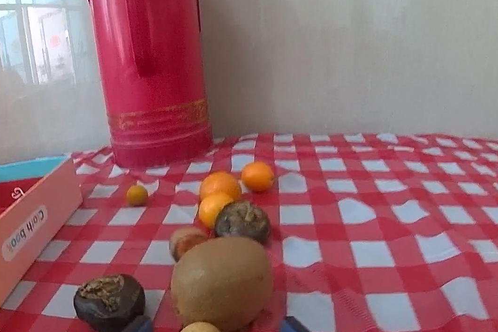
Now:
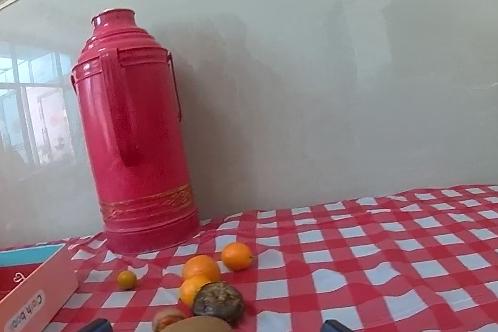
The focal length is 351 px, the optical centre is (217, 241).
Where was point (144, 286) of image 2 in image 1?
[155, 203]
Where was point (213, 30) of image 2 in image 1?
out of view
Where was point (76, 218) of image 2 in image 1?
[77, 134]
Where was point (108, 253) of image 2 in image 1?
[114, 168]
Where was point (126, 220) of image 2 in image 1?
[136, 133]
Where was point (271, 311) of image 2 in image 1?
[297, 237]
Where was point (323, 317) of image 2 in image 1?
[353, 249]
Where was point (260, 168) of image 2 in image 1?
[280, 90]
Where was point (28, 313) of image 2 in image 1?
[28, 231]
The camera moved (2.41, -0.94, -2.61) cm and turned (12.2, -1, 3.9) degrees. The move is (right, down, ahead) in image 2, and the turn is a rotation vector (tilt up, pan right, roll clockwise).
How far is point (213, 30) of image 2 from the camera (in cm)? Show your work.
In image 1: out of view, so can't triangulate
Depth ≈ 51.4 cm
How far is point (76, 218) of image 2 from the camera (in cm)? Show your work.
In image 1: (77, 134)
Lens distortion: too large to triangulate
Depth ≈ 65.5 cm
